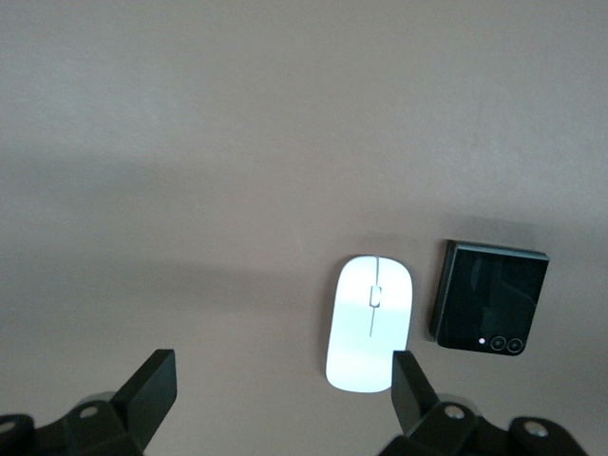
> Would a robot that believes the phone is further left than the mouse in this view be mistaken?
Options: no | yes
yes
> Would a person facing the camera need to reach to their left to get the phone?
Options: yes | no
yes
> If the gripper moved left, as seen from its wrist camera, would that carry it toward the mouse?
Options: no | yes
no
